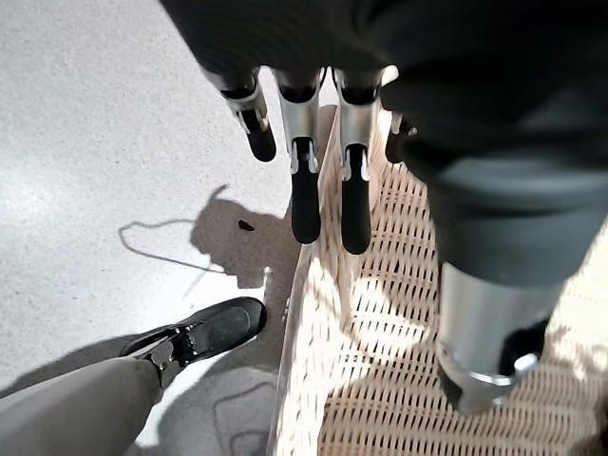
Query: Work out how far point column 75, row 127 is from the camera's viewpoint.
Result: 458 mm
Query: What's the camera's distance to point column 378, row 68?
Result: 82 mm
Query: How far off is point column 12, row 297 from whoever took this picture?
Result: 411 mm
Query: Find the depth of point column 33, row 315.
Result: 413 mm
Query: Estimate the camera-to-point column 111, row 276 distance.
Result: 441 mm
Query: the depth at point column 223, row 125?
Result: 510 mm
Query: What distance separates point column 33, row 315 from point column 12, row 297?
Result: 38 mm
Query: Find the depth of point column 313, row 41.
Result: 64 mm
